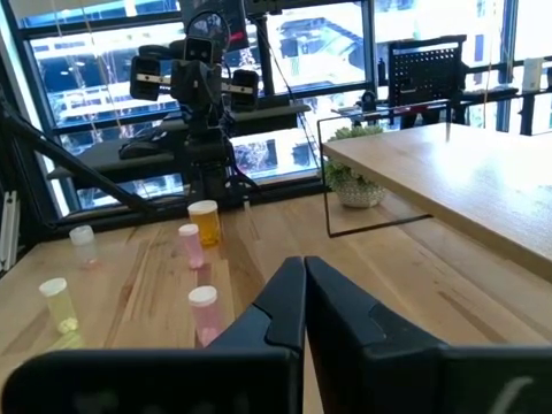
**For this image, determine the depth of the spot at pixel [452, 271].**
Looks like 44.8 centimeters.

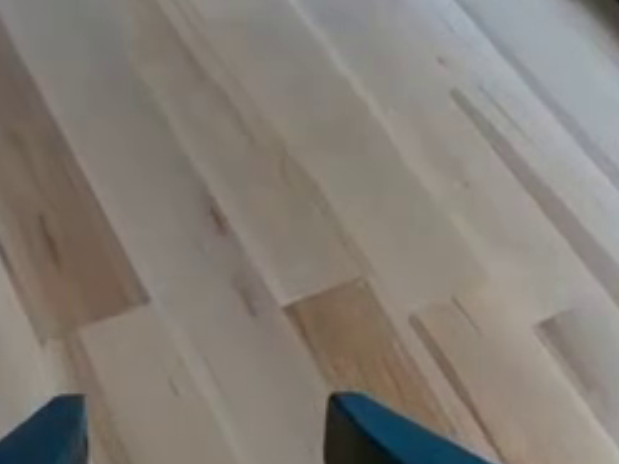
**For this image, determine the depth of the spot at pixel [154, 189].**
Looks like 31.3 centimeters.

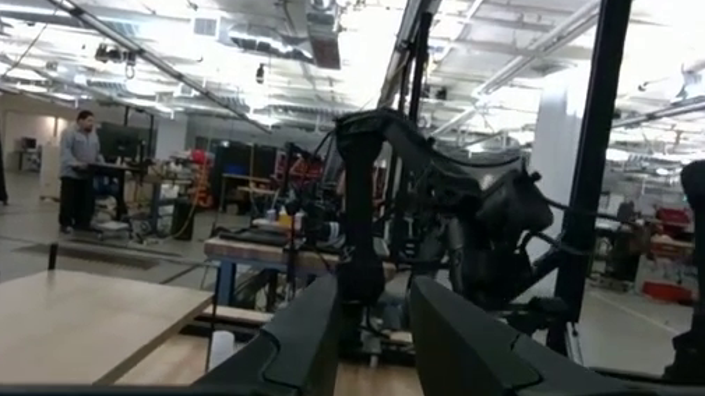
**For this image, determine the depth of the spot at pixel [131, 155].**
Looks like 490.9 centimeters.

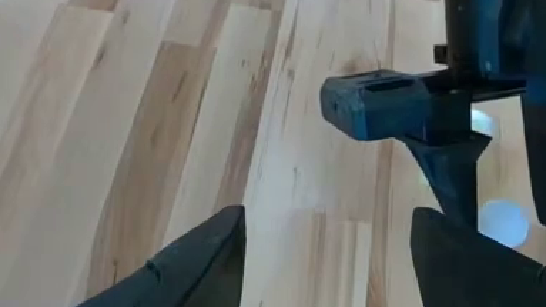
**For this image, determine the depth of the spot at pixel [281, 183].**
Looks like 31.4 centimeters.

